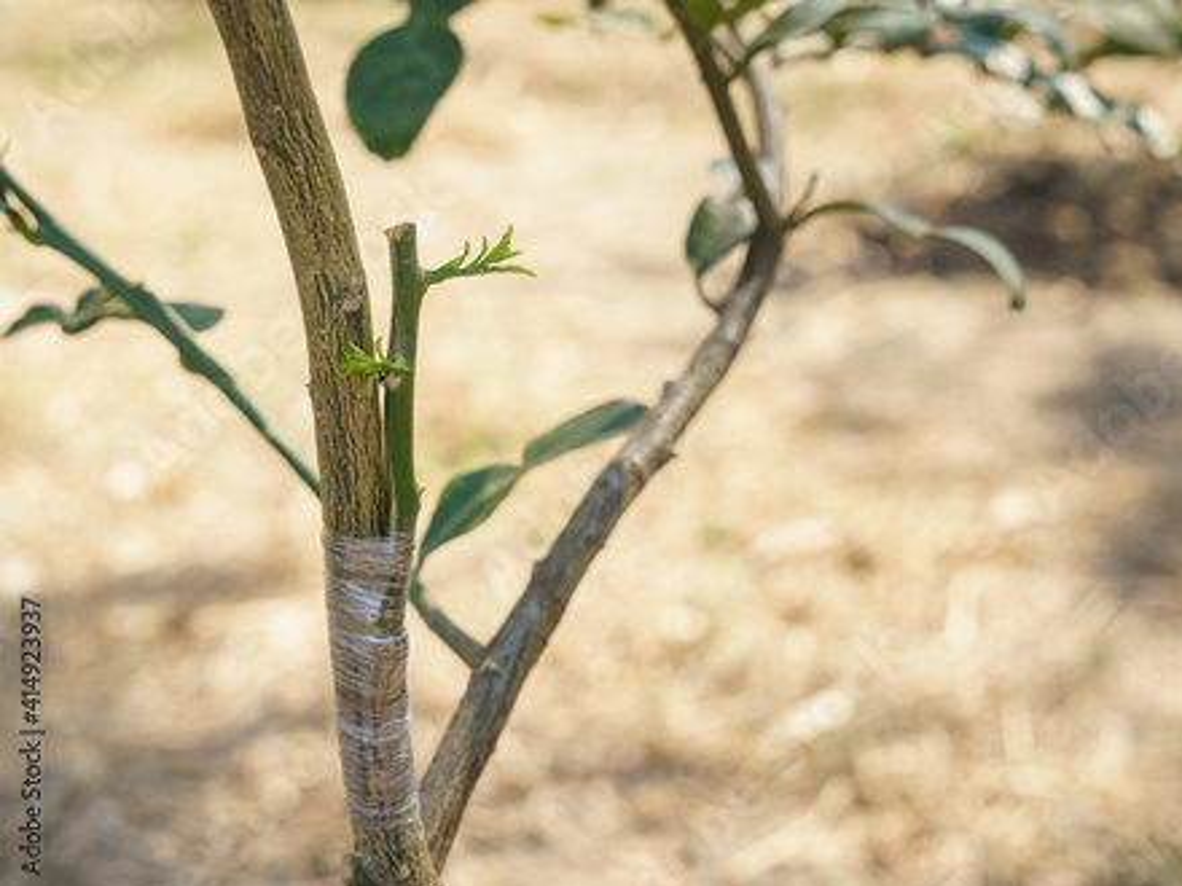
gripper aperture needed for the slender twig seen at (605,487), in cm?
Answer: 1.4 centimeters
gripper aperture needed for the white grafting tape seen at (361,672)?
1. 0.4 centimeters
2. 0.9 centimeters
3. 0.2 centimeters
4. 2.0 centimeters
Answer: 4
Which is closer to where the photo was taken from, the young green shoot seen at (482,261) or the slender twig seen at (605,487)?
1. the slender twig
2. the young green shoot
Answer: 2
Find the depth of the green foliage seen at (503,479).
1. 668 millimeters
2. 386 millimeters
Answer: 1
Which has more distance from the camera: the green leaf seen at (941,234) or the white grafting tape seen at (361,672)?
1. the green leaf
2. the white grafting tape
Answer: 1
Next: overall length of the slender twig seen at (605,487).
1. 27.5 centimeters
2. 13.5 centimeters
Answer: 1
